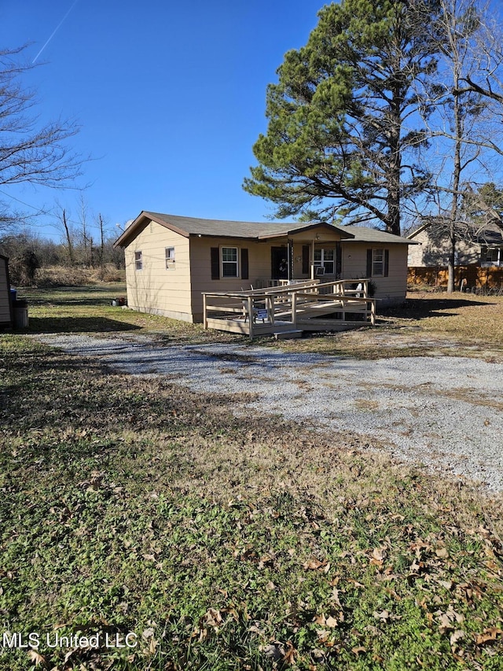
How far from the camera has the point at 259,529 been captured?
9.30 ft

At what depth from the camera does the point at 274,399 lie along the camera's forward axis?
580cm

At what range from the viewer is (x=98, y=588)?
2.31 metres

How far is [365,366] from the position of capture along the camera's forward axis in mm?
7840

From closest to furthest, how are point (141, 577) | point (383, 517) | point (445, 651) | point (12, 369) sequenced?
point (445, 651), point (141, 577), point (383, 517), point (12, 369)

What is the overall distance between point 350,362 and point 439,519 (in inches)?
212

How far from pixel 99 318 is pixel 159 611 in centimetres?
1408

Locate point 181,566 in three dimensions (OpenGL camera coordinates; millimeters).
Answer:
(-410, -1345, -2482)

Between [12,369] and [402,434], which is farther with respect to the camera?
[12,369]

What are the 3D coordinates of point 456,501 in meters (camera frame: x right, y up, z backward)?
(1.51, -1.22, -3.15)

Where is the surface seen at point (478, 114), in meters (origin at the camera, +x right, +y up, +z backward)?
(7.01, 6.83, -13.18)

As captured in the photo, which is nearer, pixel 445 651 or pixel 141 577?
pixel 445 651

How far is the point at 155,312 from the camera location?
53.5ft

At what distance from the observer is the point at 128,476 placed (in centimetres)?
354

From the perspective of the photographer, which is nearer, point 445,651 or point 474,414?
point 445,651

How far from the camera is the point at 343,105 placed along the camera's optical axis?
784 inches

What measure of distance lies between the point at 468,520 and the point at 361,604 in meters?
1.18

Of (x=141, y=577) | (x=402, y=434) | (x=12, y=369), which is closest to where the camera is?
(x=141, y=577)

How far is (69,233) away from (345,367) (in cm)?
4750

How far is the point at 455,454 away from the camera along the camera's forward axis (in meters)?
3.96

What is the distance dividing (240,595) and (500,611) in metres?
1.31

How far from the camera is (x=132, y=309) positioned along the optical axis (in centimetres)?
1833

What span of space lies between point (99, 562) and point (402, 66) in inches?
991
